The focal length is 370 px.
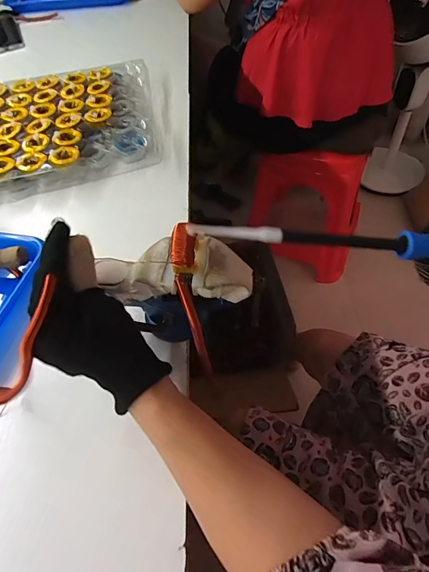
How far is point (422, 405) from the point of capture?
0.525 meters

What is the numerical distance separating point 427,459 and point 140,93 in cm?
65.2

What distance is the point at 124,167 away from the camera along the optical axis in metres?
0.526

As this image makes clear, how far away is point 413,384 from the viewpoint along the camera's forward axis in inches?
21.75

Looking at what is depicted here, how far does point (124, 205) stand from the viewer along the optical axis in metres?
0.539

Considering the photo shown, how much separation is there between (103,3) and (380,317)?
122.3cm

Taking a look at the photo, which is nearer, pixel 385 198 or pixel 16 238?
pixel 16 238

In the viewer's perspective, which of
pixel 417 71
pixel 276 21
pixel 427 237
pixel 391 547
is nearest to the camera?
pixel 391 547

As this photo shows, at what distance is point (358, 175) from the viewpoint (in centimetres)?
99.6

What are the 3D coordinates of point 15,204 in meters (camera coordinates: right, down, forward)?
(-0.282, -0.117, 0.519)

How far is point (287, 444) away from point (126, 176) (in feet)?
1.476

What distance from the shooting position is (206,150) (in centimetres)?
153.5

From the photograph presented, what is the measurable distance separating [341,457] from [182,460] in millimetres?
338

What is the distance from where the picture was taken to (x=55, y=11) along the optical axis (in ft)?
2.896

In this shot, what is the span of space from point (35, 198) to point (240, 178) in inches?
45.75

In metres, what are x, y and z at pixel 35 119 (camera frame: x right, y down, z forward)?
(-0.275, -0.257, 0.558)

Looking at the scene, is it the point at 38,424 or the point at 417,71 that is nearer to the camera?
the point at 38,424

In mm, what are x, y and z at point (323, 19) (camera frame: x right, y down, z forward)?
(232, -568, 774)

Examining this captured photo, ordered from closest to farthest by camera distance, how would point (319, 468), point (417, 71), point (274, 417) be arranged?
point (319, 468)
point (274, 417)
point (417, 71)

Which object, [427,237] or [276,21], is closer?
[427,237]

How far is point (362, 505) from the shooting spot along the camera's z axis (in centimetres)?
44.8

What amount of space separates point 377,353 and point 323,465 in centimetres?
21.8

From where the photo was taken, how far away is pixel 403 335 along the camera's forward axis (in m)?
1.252
